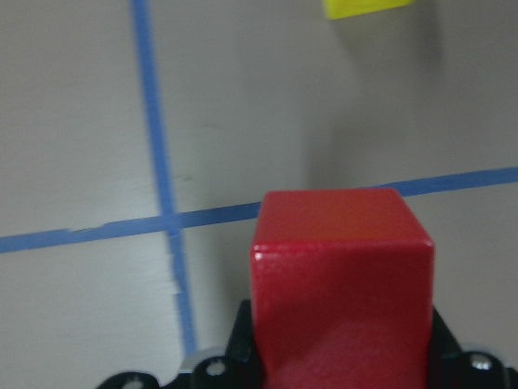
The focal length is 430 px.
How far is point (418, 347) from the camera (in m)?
0.121
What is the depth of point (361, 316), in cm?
11.8
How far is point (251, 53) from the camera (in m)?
0.259
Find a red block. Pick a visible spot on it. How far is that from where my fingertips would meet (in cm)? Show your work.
Where the fingertips would meet: pixel (333, 322), depth ≈ 16.0 cm
Red block: pixel (341, 261), depth ≈ 11.5 cm
Forward = object depth - fingertip depth = 11.5 - 16.0 = -4.5 cm
Right of the fingertips ≈ -0.1 cm
Down from the fingertips ≈ -3.3 cm
Distance = sqrt(forward^2 + right^2 + down^2) = sqrt((-4.5)^2 + (-0.1)^2 + (-3.3)^2) = 5.6 cm
